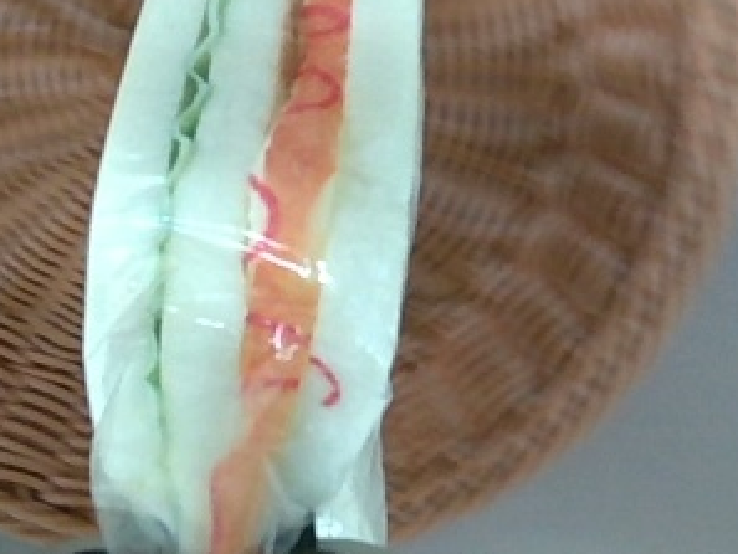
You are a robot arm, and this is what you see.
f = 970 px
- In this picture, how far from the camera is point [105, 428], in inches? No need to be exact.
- 5 inches
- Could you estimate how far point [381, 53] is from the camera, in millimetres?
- 146 millimetres
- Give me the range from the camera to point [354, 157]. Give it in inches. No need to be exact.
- 5 inches
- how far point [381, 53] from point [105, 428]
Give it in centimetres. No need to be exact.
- 7 centimetres
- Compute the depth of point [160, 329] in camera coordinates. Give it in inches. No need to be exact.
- 5 inches
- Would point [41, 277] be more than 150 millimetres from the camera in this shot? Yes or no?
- Yes
